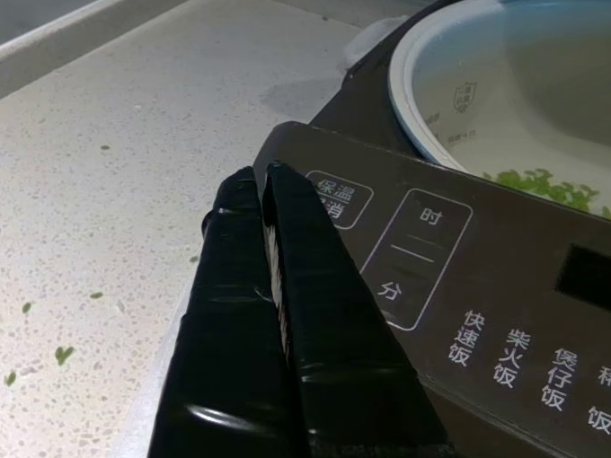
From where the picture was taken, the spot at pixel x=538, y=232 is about 176 mm away.
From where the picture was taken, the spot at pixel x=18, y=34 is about 546 mm away.
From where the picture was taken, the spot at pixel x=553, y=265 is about 169 mm away.
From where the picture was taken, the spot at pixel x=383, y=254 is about 170 mm away.
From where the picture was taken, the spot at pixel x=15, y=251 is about 410 mm away.
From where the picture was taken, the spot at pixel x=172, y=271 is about 411 mm away.
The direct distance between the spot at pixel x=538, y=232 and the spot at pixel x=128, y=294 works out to 291 mm.
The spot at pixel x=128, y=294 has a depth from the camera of 394 mm.
